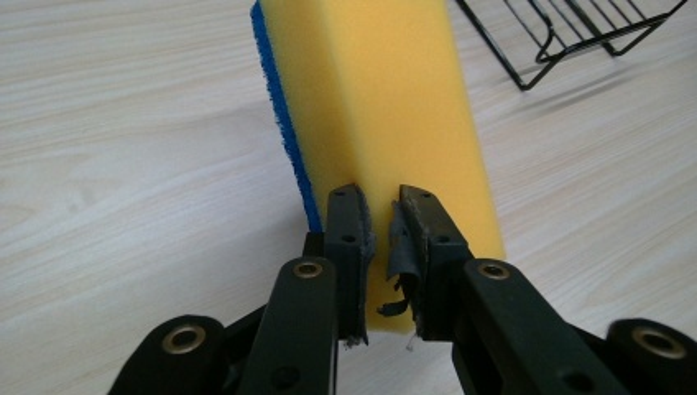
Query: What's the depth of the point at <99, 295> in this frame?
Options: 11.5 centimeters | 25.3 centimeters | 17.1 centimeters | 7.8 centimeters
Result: 17.1 centimeters
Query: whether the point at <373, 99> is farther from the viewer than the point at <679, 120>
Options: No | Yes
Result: No
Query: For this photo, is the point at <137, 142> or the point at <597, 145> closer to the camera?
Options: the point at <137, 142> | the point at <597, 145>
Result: the point at <137, 142>
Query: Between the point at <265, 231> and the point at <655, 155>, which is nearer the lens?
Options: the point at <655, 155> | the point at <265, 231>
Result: the point at <265, 231>
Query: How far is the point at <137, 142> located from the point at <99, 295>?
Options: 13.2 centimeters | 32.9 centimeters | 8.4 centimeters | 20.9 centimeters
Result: 8.4 centimeters
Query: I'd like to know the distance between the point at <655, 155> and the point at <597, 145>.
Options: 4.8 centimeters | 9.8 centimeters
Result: 4.8 centimeters
